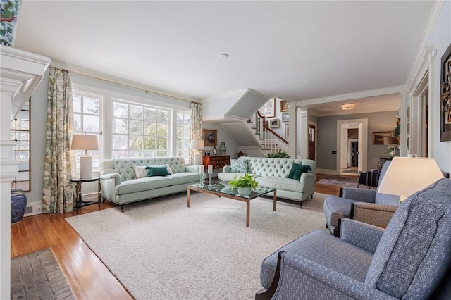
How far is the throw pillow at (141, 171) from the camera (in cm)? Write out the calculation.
Endpoints: (134, 172), (147, 172)
True size ≈ 25.7 cm
Size in pixels = 147 - 134 = 13 px
Focal length ≈ 200 px
Depth = focal length · true size / size in pixels = 200 · 25.7 / 13 = 395.4 cm
